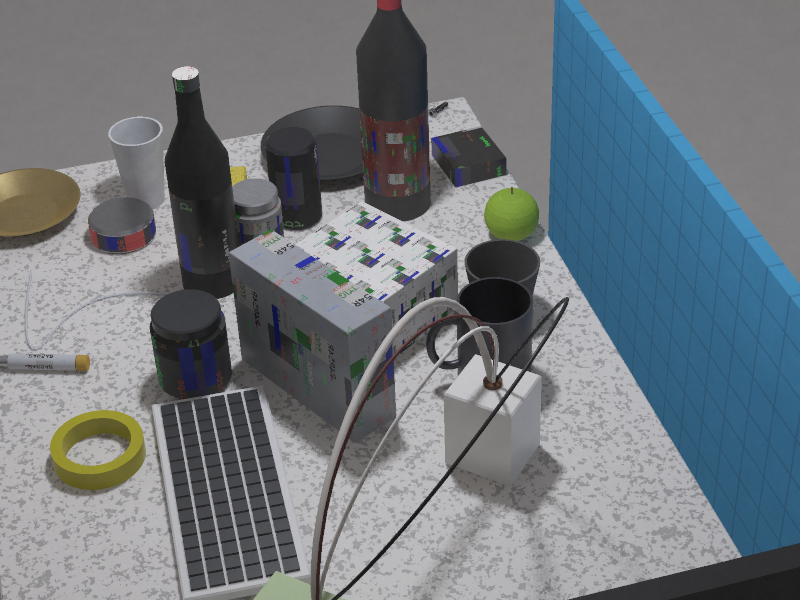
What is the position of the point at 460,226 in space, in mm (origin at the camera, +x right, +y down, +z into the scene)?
(79, -96, 2132)

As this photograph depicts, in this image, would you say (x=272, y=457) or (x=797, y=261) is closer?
(x=272, y=457)

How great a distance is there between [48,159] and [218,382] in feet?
6.582

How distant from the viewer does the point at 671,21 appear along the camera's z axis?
163.36 inches

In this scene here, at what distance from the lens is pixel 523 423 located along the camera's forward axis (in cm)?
173.4

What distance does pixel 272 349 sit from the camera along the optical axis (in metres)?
1.866

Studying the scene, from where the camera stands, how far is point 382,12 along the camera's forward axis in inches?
78.25

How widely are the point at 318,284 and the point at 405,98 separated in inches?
13.83

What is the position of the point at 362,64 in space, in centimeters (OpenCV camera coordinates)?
(-4.6, -29.0, 201.8)

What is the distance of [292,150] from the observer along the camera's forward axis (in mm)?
2065

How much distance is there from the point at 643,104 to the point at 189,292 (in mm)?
635

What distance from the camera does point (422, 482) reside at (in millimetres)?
1767

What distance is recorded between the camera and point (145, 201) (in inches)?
85.60

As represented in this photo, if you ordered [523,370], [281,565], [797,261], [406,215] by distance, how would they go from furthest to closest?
[797,261], [406,215], [281,565], [523,370]

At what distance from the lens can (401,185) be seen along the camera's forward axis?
6.919 ft

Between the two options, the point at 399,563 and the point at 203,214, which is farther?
the point at 203,214

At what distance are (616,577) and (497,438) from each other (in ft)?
0.626
